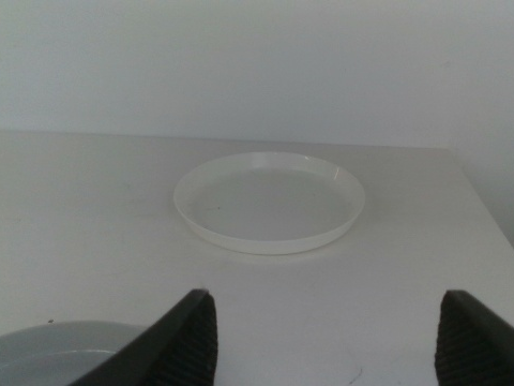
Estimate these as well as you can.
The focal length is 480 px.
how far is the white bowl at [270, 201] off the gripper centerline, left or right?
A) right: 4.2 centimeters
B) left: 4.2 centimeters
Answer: B
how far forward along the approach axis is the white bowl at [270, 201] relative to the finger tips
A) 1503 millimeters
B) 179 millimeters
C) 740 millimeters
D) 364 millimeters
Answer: D
